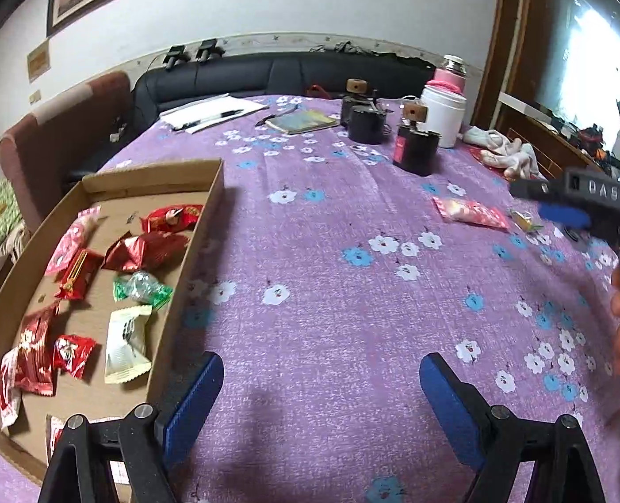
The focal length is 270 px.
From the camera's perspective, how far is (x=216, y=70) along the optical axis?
1.14 metres

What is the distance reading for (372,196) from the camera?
0.28 meters

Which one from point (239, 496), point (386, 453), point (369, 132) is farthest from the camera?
point (369, 132)

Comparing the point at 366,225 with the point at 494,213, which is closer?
the point at 366,225

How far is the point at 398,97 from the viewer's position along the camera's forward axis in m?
1.28

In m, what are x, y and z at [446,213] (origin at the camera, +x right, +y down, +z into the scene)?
(0.143, -0.044, 0.261)

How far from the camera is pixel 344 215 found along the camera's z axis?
10.05 inches

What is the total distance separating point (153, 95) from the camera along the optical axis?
3.728 ft

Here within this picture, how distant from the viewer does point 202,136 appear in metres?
0.41

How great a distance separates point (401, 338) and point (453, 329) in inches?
1.70

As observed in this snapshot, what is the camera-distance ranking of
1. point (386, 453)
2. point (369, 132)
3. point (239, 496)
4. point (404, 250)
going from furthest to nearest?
1. point (369, 132)
2. point (404, 250)
3. point (386, 453)
4. point (239, 496)

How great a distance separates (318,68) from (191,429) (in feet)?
5.00

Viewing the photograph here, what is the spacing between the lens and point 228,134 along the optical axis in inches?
16.30

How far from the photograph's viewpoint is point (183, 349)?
5.88 inches

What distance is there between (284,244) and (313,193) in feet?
0.27

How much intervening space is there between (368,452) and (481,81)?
197.2cm

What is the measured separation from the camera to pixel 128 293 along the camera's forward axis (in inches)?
6.36

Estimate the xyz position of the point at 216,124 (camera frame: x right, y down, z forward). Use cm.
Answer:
(-17.9, -24.9, 46.2)

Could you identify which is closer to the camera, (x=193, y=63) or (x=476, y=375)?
(x=476, y=375)

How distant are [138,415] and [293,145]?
37.9 cm

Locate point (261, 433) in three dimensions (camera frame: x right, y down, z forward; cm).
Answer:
(-2.7, 9.4, 11.8)

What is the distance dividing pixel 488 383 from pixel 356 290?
0.387ft

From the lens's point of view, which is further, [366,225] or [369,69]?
[369,69]
